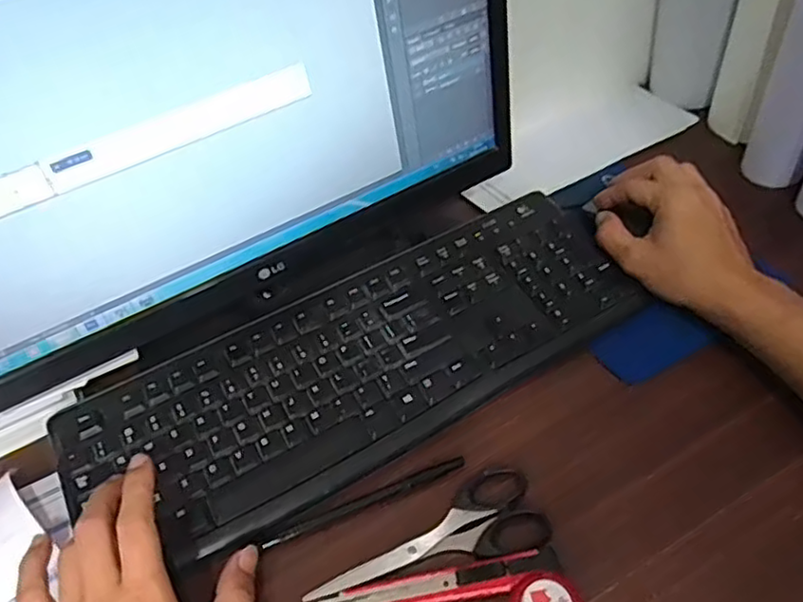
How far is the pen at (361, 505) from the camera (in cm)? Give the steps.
Edges: (258, 543), (464, 463)
Actual size parallel to the image plane ≈ 14.7 cm
Size in the image = √((464 − 258)² + (543 − 463)²) = 221 px
Focal length ≈ 650 px
Depth = focal length × actual size ÷ size in the image = 650 × 14.7 ÷ 221 = 43.2 cm
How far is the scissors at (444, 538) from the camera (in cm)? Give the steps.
Edges: (302, 597), (550, 529)
Actual size parallel to the image plane ≈ 16.3 cm
Size in the image = √((550 − 302)² + (597 − 529)²) = 257 px
Depth = focal length × actual size ÷ size in the image = 650 × 16.3 ÷ 257 = 41.2 cm
